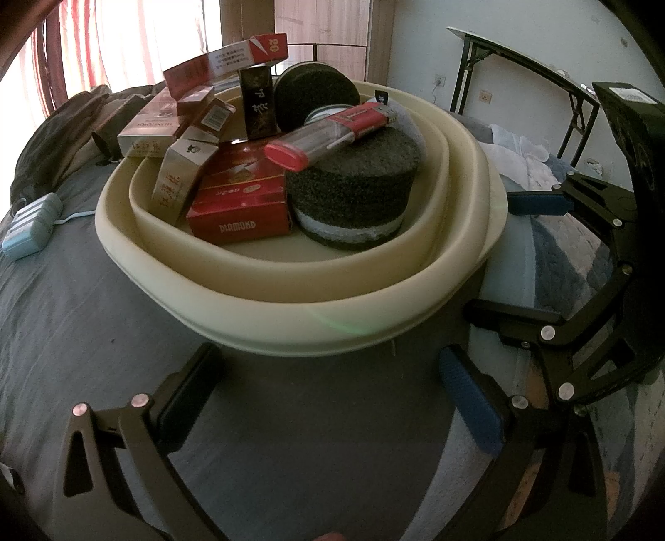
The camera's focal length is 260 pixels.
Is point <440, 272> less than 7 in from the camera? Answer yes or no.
Yes
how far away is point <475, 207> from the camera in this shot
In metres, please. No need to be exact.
0.11
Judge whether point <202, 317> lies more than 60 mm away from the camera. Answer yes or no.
Yes
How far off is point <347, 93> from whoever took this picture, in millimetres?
160
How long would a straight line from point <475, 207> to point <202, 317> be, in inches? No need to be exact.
5
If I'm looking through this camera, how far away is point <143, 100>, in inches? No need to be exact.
10
